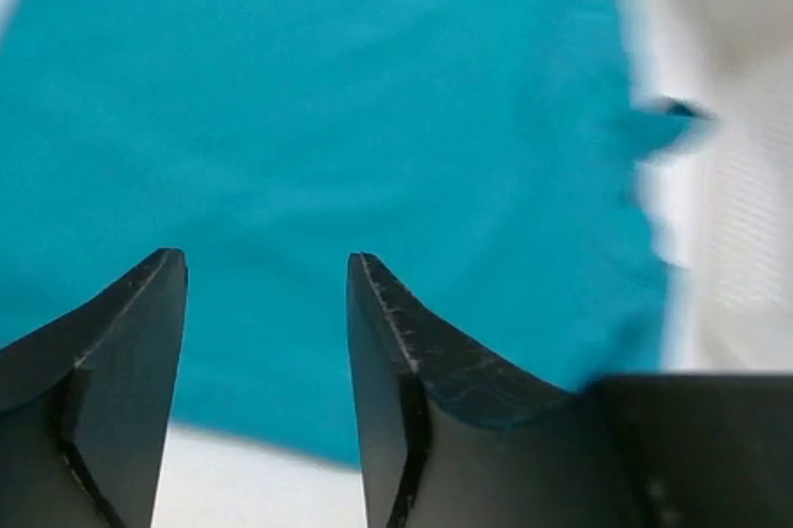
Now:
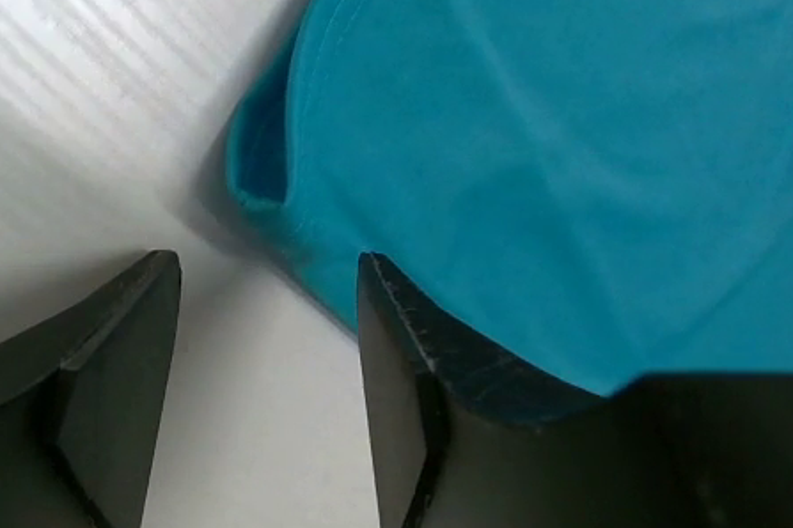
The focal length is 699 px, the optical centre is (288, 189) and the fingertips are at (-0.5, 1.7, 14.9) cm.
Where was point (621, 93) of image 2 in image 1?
[298, 125]
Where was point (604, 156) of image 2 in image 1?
[300, 181]
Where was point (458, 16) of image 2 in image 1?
[92, 123]
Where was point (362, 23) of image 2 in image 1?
out of view
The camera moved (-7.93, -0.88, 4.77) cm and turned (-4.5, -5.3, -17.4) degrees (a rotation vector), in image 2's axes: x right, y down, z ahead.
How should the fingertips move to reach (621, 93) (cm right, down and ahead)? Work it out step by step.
Same point in image 1: (298, 125)
Lens distortion: small
With the camera's turn undone = (298, 125) rotated by (4.5, 5.3, 17.4) degrees = (390, 85)
Shift in x = 390 - 621 = -231 px
Pixels from centre = 390 - 288 = 102 px
Depth = (focal length * move right - pixels from centre * move ahead) / shift = (699 * (-7.93) - 102 * 4.77) / (-231) = (-5543.07 - 486.54) / (-231) = -6029.61 / (-231) = 26.1 cm
Right of the camera: about 12.6 cm
Down from the camera: about -3.6 cm
Offset = (right, down, depth) - fingertips = (12.6, -3.6, 26.1) - (-0.5, 1.7, 14.9) = (13.1, -5.3, 11.2) cm
If I closed now, would that point be between the fingertips? no
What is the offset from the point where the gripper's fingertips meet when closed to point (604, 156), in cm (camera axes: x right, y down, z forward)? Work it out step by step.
Same point in image 1: (300, 181)
Lens distortion: small
With the camera's turn undone = (300, 181) rotated by (4.5, 5.3, 17.4) degrees = (374, 140)
Shift in x = 374 - 604 = -230 px
Pixels from centre = 374 - 288 = 86 px
Depth = (focal length * move right - pixels from centre * move ahead) / shift = (699 * (-7.93) - 86 * 4.77) / (-230) = (-5543.07 - 410.22) / (-230) = -5953.29 / (-230) = 25.9 cm
Right of the camera = (x - centre x) * depth / focal length = (604 - 288) * 25.9 / 699 = 11.7 cm
Down from the camera = (y - centre y) * depth / focal length = (156 - 189) * 25.9 / 699 = -1.2 cm
Offset = (right, down, depth) - fingertips = (11.7, -1.2, 25.9) - (-0.5, 1.7, 14.9) = (12.2, -2.9, 11.0) cm
If I closed now, would that point be between the fingertips? no
